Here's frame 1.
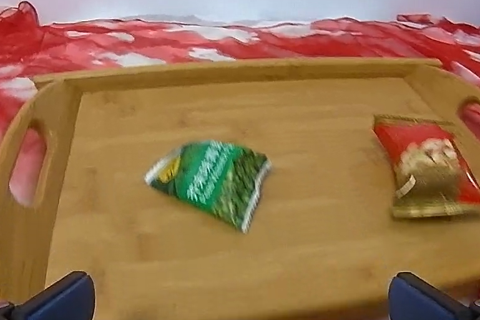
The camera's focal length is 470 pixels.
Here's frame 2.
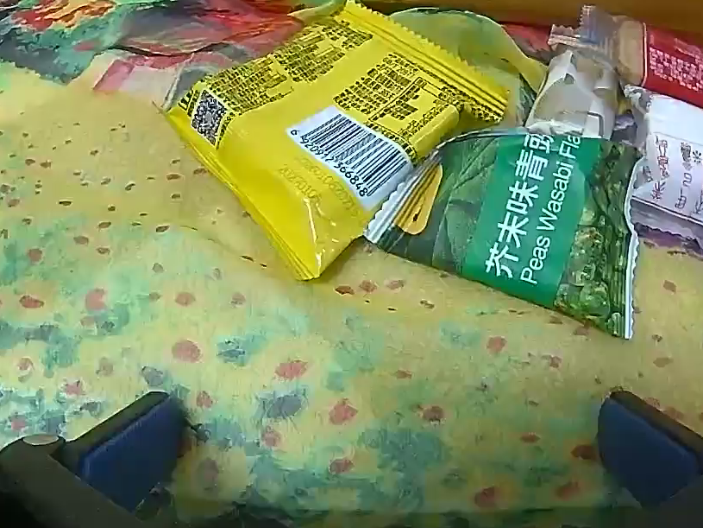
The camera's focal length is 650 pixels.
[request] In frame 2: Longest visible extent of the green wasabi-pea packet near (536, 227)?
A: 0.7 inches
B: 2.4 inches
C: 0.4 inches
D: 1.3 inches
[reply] B
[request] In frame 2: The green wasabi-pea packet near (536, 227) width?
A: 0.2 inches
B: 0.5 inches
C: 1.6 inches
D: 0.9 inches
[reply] C
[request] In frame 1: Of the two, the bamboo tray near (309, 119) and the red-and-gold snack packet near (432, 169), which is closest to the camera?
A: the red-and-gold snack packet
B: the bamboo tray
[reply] A
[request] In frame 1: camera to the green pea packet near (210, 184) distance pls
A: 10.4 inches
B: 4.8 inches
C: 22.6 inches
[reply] A
